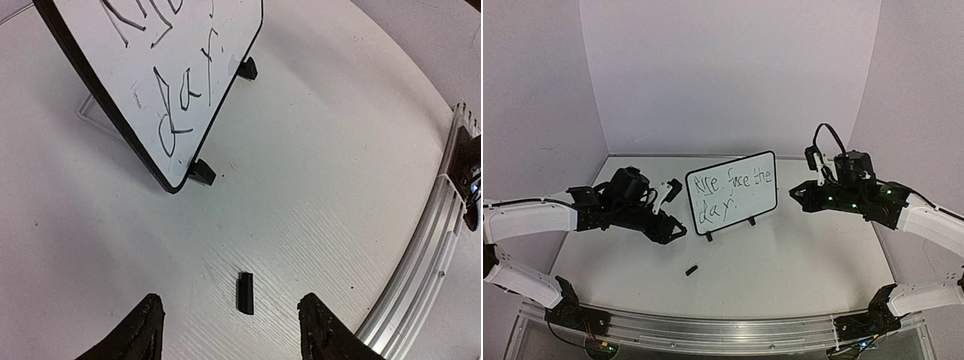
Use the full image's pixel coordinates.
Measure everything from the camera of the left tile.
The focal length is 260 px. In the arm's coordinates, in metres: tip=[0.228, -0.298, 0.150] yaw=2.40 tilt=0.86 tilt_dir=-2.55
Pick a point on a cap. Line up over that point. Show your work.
Cap: pixel (245, 291)
Where the gripper would land: (193, 285)
Gap right in the image ≈ 0.048 m
Gap up in the image ≈ -0.006 m
Image right, in the arm's axes = (cos(yaw), sin(yaw)) = (cos(2.40), sin(2.40)) = (-0.737, 0.675)
Image up, in the arm's axes = (-sin(yaw), cos(yaw)) = (-0.675, -0.737)
Move = gap right * image right + gap up * image up = 0.048 * (-0.737, 0.675) + (-0.006) * (-0.675, -0.737) = (-0.031, 0.037) m
Target = tip + move = (0.228, -0.298) + (-0.031, 0.037) = (0.197, -0.261) m
Length of the move = sqrt((-0.031)^2 + 0.037^2) = 0.048 m
Already lined up (within 0.02 m)? 0.048 >= 0.02, so no
